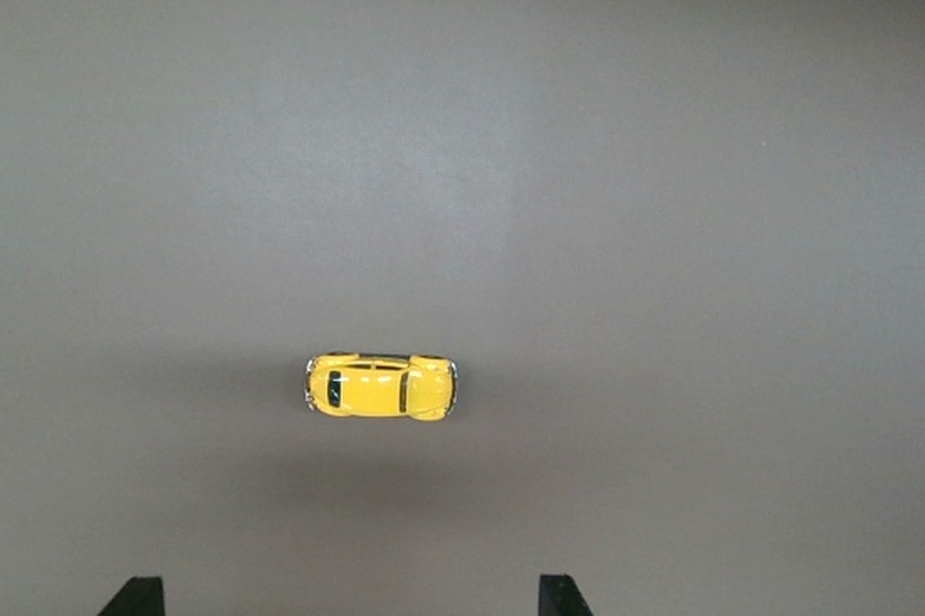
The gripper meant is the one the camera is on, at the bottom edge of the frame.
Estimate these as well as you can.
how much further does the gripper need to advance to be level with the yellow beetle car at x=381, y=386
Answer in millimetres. 281mm or so.
